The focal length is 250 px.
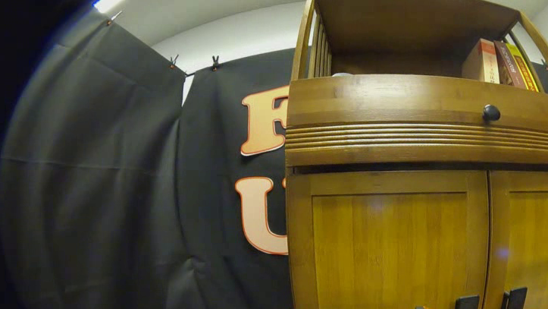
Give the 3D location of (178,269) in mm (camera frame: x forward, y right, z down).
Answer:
(812, -415, 464)

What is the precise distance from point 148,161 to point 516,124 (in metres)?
1.075

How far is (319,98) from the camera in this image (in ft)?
1.117

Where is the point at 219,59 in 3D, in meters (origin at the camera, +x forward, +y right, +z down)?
(1.332, -0.364, -0.640)

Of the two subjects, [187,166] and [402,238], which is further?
[187,166]

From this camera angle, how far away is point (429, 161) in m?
0.256

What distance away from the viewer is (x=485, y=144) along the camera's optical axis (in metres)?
0.231

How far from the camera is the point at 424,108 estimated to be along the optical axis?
0.280 m

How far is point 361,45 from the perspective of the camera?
763 millimetres

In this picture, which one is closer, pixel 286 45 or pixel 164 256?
pixel 164 256

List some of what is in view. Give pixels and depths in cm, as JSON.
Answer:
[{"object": "dark knob", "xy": [491, 112], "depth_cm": 22.5}, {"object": "brown wooden shoe cabinet", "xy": [440, 146], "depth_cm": 25.5}]

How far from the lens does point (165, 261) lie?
2.588 ft

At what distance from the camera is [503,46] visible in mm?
389

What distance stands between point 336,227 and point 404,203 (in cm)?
9.5

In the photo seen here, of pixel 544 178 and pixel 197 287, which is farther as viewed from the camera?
pixel 197 287

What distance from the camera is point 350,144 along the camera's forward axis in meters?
0.299

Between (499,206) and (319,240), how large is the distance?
0.256 meters

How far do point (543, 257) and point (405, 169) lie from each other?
277 mm
